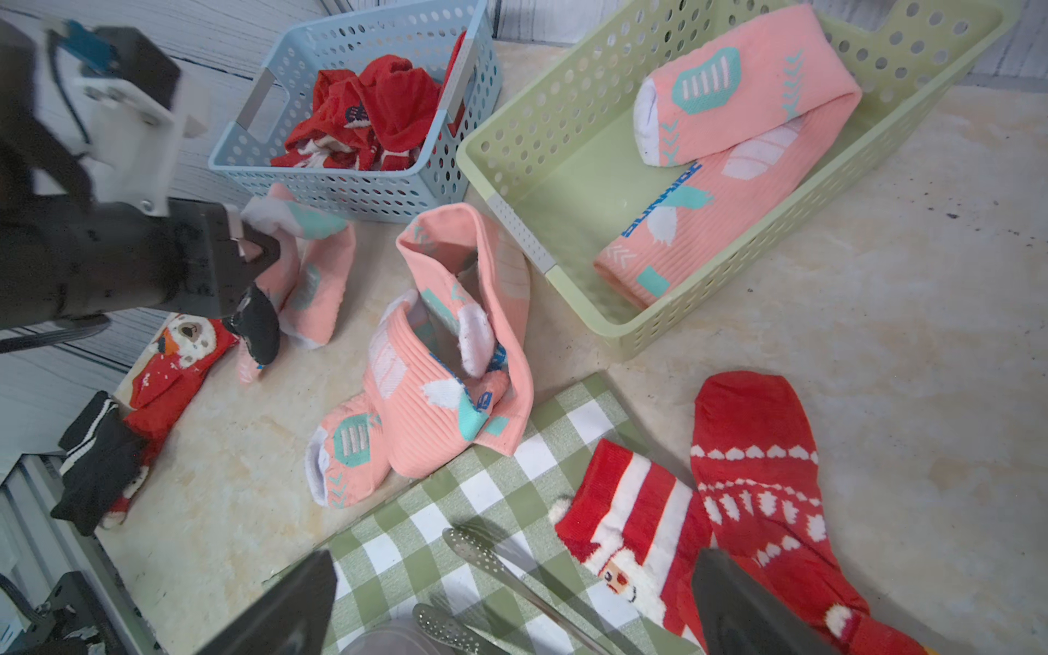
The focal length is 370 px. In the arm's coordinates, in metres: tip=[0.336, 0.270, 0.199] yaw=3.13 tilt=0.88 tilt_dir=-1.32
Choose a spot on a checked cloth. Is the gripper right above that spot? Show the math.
Checked cloth: pixel (493, 494)
Where the gripper would land: (592, 526)
Gap right in the image ~ -0.073 m
Gap up in the image ~ 0.017 m
Image right, in the arm's axes = (cos(yaw), sin(yaw)) = (cos(3.13), sin(3.13)) = (-1.000, 0.012)
Image up, in the arm's axes = (-sin(yaw), cos(yaw)) = (-0.012, -1.000)
Move = gap right * image right + gap up * image up = -0.073 * (-1.000, 0.012) + 0.017 * (-0.012, -1.000) = (0.073, -0.018) m
Target = tip + move = (0.336, 0.270) + (0.073, -0.018) = (0.409, 0.252) m
Length of the move = sqrt(0.073**2 + (-0.018)**2) = 0.075 m
Lined up (within 0.02 m)? 0.075 >= 0.02, so no
